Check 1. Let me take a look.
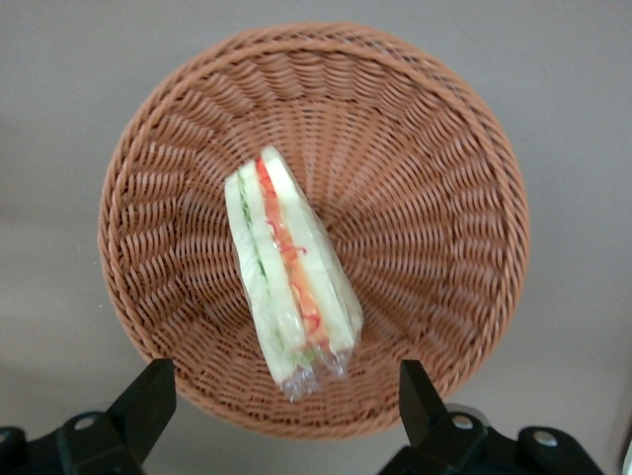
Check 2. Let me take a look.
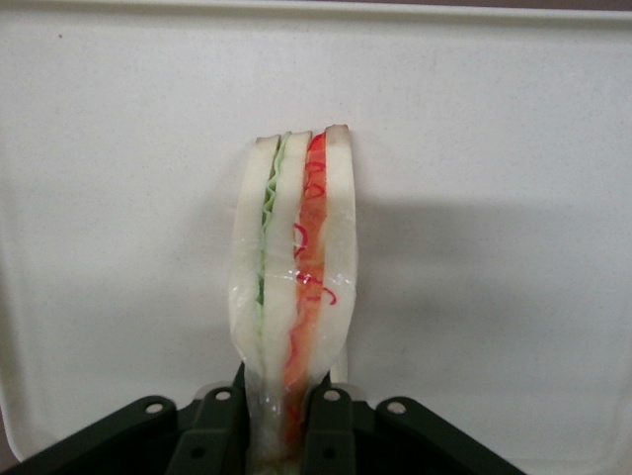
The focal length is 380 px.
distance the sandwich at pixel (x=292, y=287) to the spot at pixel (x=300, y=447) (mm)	49
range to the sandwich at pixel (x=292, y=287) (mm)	131
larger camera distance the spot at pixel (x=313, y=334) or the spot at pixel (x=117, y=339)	spot at pixel (x=117, y=339)
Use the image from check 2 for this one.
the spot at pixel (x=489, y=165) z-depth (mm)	194
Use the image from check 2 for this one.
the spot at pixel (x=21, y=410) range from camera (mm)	230
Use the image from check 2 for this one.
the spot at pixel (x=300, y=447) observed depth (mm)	117
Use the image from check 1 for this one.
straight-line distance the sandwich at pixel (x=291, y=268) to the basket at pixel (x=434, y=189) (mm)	137
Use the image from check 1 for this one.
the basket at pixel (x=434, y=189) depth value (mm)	290
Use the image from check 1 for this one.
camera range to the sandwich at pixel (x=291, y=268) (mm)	219
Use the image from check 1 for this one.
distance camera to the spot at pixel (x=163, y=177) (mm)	275
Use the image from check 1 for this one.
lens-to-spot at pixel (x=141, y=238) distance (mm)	278
